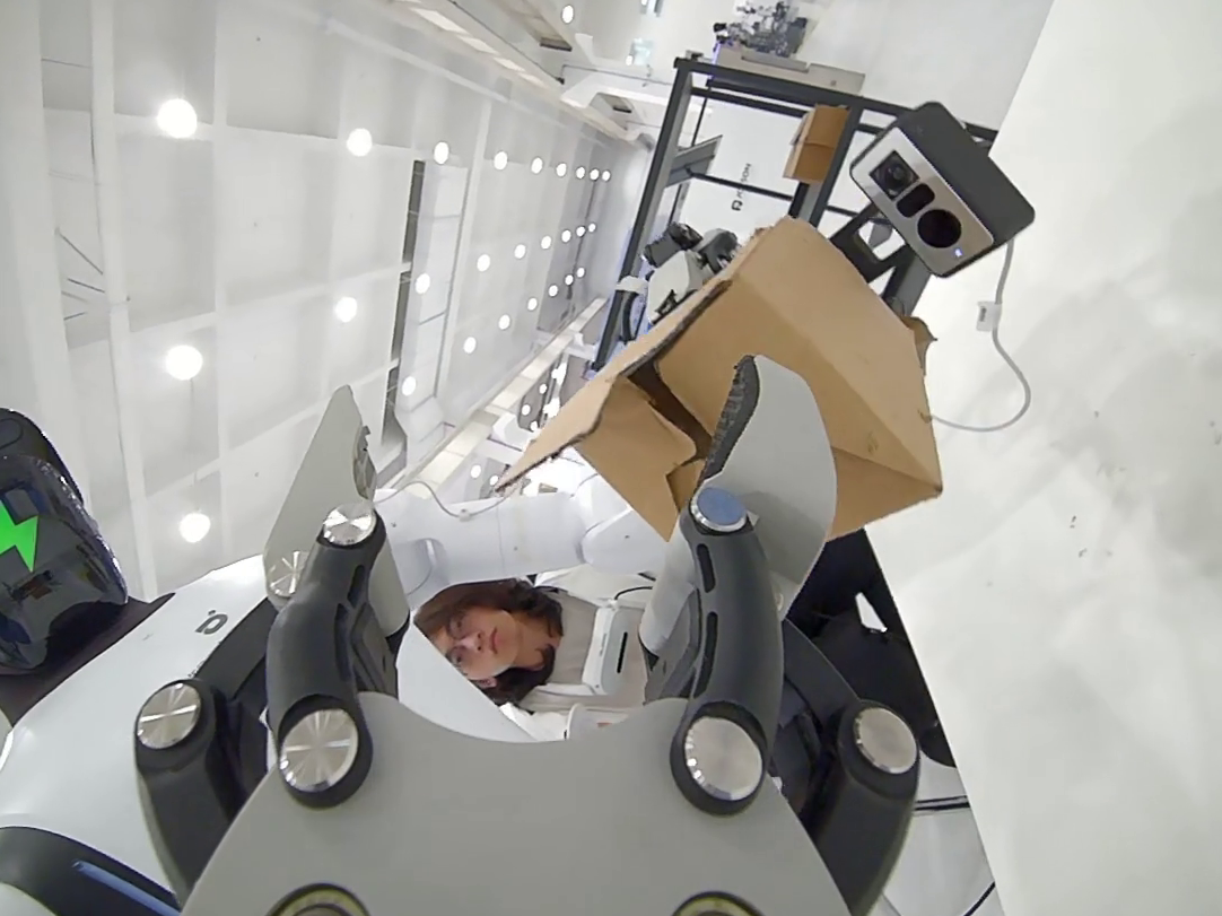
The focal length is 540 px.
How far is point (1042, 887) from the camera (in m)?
0.223
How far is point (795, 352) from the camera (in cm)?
14.2
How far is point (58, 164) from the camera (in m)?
2.676
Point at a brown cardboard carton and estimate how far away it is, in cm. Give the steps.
Position in the image: (814, 147)
Edges: (803, 181), (826, 106)
Size in pixels = sqrt((826 - 803)^2 + (181 - 106)^2) = 78 px
Real size: about 18.1 cm
Distance from the camera = focal length * real size / size in pixels = 540 * 18.1 / 78 = 125.3 cm
